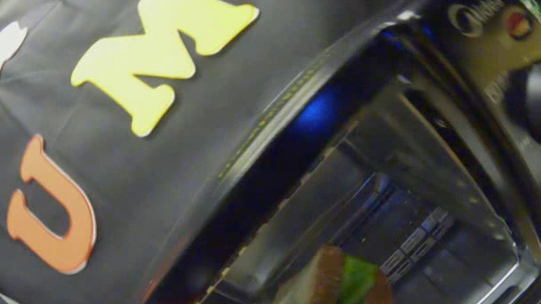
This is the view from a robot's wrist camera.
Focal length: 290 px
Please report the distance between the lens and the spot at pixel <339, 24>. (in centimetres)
50.1 cm
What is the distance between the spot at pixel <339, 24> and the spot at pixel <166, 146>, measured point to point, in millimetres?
419 mm
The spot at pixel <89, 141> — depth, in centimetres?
51.4 cm
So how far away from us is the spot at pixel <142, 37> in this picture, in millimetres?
513 mm
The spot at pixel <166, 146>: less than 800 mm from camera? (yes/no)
yes
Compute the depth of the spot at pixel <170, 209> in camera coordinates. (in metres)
0.526 m
